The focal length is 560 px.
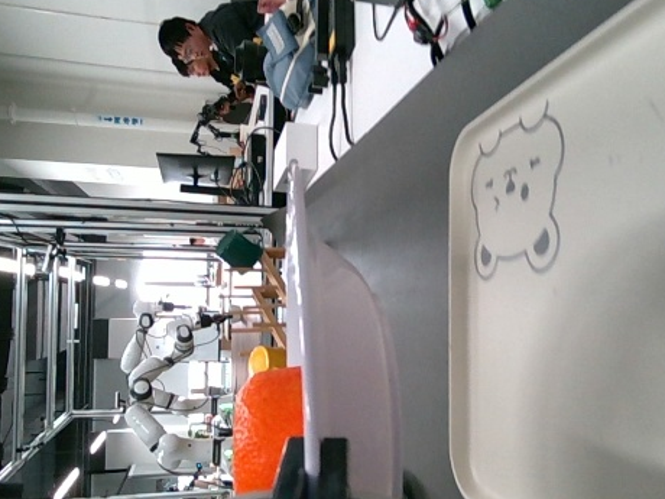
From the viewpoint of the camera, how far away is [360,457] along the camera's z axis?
6.34 inches

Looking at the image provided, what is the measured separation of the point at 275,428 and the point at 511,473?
211 millimetres

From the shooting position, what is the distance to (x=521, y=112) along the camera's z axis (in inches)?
14.25

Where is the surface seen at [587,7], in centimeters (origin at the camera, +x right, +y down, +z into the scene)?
(13.9, -13.2, 30.8)

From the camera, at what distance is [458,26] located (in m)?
0.48

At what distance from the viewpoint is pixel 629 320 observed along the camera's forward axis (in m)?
0.26

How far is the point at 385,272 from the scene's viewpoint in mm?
633

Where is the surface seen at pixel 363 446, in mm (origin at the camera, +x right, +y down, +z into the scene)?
(9, 59, 163)

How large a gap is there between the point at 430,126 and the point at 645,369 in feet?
1.09

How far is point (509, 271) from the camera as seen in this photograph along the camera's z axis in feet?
1.19

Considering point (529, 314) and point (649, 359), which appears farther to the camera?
point (529, 314)

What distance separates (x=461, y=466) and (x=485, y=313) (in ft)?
0.37

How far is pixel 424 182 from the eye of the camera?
533mm

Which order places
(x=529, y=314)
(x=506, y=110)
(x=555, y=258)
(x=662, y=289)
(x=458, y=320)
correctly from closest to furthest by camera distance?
(x=662, y=289), (x=555, y=258), (x=529, y=314), (x=506, y=110), (x=458, y=320)

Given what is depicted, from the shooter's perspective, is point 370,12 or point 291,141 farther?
point 291,141

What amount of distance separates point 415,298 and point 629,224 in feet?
0.94

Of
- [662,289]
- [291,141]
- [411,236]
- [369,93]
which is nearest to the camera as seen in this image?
[662,289]

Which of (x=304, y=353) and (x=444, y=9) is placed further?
(x=444, y=9)

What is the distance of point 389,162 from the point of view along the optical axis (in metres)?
0.64

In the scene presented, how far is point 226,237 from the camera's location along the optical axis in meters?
1.17

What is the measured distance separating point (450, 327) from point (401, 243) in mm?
180

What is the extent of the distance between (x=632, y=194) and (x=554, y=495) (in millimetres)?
168

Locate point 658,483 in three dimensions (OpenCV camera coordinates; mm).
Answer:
(141, 101, 231)
